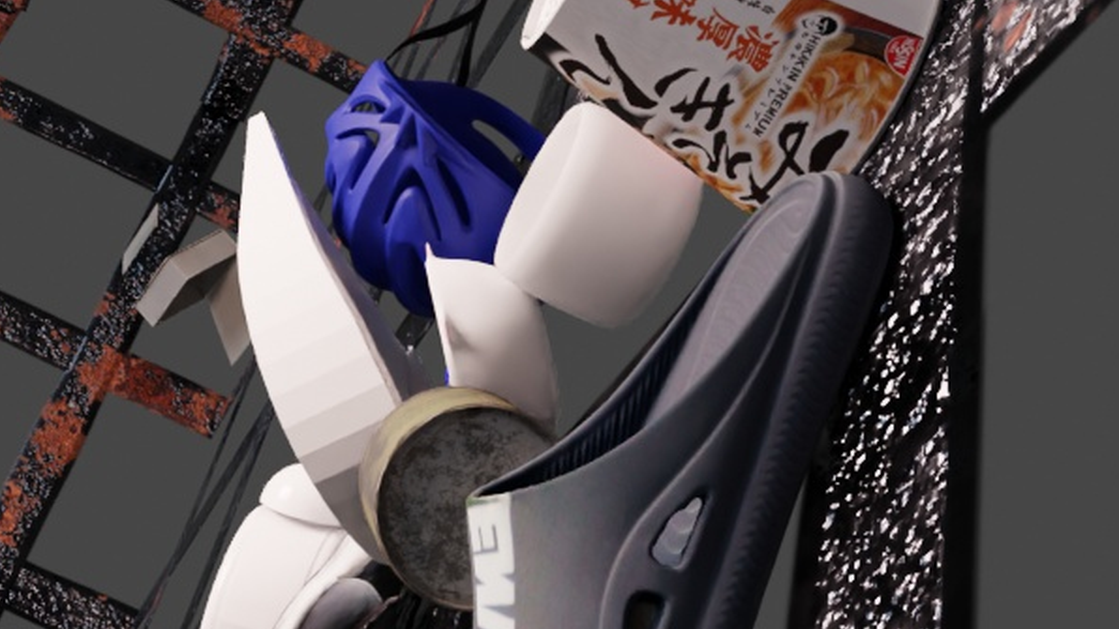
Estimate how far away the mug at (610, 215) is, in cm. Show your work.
Edges: (642, 133), (543, 303)
Actual span ≈ 9.4 cm
Apparent span = √((642 − 543)² + (303 − 133)²) = 197 px
Focal length ≈ 1720 px
Distance = focal length × actual span / apparent span = 1720 × 9.4 / 197 = 82.1 cm
